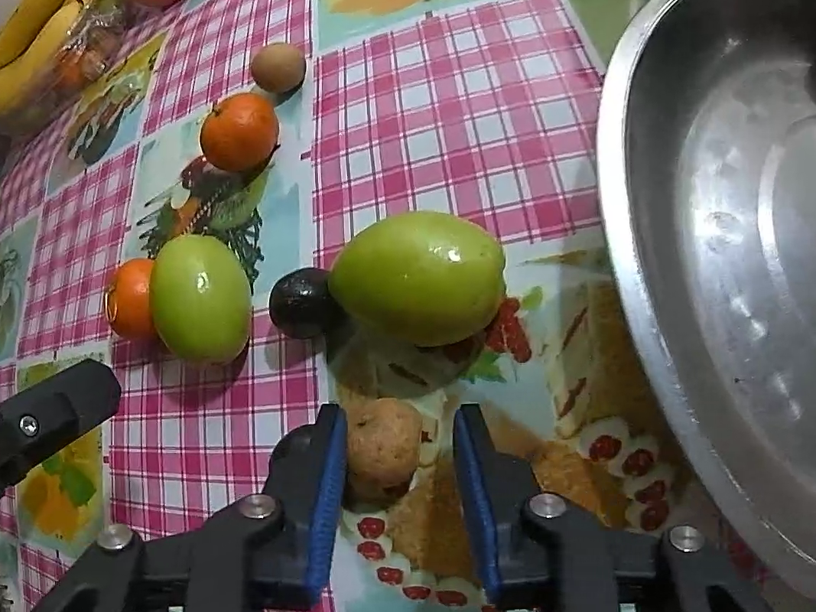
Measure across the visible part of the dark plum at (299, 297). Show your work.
True span ≈ 2.3 cm
Endpoints: (290, 273), (316, 337)
Apparent span = √((316 - 290)² + (337 - 273)²) = 69 px
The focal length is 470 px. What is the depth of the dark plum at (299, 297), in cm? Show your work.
Distance = focal length × true span / apparent span = 470 × 2.3 / 69 = 15.7 cm
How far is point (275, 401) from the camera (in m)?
0.165
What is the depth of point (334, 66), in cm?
20.4
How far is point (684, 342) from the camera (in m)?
0.104
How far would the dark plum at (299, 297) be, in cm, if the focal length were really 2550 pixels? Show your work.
Distance = focal length × true span / apparent span = 2550 × 2.3 / 69 = 85.0 cm
